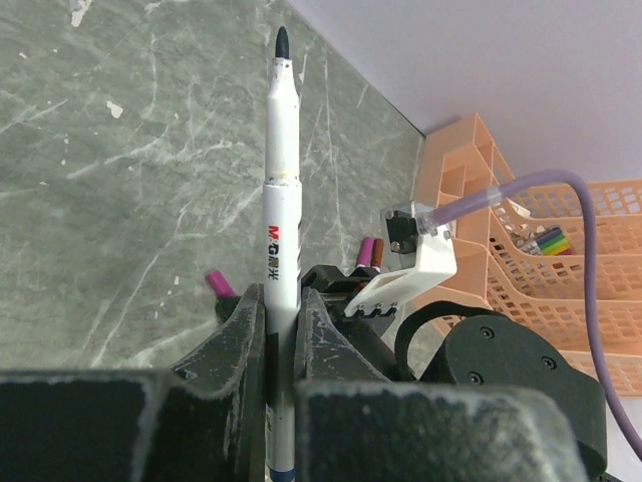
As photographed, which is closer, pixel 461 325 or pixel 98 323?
pixel 461 325

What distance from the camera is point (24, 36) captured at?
282 mm

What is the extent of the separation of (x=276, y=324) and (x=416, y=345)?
1.539ft

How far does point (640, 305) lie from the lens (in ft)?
1.88

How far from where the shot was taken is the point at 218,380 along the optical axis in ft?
0.23

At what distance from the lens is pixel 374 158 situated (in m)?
0.59

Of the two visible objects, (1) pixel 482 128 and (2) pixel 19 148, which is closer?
(2) pixel 19 148

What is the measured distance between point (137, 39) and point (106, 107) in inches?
3.02

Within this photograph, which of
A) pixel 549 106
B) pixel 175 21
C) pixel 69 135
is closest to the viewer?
pixel 69 135

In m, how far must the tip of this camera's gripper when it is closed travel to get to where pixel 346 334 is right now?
0.12

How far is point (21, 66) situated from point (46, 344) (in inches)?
7.11

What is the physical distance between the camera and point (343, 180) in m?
0.53

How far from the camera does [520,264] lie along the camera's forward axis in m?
0.69

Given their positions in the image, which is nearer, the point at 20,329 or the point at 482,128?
the point at 20,329

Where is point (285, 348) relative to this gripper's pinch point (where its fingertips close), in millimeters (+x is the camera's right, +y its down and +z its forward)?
(1, 10, -35)

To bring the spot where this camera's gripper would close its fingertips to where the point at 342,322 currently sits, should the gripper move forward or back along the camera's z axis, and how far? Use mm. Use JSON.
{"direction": "forward", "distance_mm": 102}

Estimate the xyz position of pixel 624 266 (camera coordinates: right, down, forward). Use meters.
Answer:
(0.443, 0.038, 0.641)

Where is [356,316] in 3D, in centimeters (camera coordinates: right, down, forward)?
(2.1, 4.5, 25.8)

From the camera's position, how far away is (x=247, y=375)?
7.6cm

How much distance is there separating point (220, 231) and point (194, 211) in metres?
0.03

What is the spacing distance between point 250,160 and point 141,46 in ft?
0.43

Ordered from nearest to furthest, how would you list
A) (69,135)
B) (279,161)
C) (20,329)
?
(279,161), (20,329), (69,135)

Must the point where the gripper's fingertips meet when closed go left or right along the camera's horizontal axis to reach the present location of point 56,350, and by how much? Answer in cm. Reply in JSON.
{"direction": "left", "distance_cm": 14.6}

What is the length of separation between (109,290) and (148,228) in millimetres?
55

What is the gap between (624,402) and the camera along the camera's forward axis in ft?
2.38

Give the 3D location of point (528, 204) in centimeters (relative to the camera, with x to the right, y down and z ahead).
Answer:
(36.4, -6.4, 77.0)

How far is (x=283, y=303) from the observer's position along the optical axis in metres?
0.12
